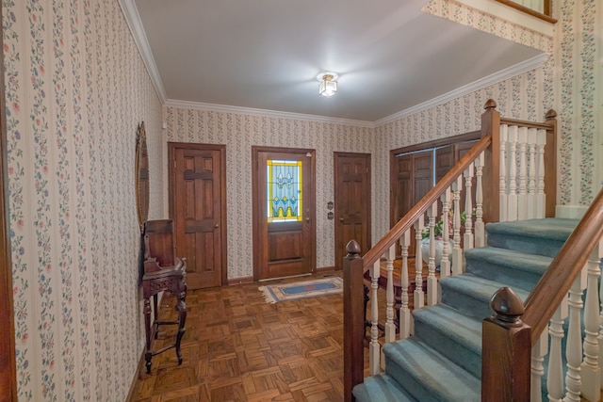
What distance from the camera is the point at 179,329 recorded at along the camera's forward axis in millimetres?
2182

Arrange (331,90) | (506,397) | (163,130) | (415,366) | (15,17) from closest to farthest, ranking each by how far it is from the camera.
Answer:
(15,17)
(506,397)
(415,366)
(331,90)
(163,130)

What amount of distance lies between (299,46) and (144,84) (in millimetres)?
1389

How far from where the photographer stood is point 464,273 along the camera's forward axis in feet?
6.66

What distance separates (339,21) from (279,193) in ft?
8.70

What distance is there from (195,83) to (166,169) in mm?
1263

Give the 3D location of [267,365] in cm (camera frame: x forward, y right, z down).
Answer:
(214, -27, 128)

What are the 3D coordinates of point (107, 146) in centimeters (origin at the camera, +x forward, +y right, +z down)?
(141, -99, -28)

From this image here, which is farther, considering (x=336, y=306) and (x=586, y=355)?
(x=336, y=306)

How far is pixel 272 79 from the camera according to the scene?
295 cm

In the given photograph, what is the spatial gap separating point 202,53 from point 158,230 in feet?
5.17

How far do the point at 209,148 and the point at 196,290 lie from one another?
1.98 metres

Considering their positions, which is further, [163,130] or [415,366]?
[163,130]

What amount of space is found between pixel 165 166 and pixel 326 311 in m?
2.78

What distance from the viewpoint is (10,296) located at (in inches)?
24.0

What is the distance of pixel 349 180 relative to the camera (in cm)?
472

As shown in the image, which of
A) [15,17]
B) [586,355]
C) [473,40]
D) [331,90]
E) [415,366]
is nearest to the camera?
[15,17]

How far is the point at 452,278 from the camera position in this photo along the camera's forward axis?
6.30 feet

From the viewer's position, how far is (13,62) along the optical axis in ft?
2.22

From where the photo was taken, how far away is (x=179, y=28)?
2053 mm

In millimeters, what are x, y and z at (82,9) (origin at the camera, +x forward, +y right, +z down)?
(1109, -879, -768)

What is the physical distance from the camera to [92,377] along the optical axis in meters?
1.14
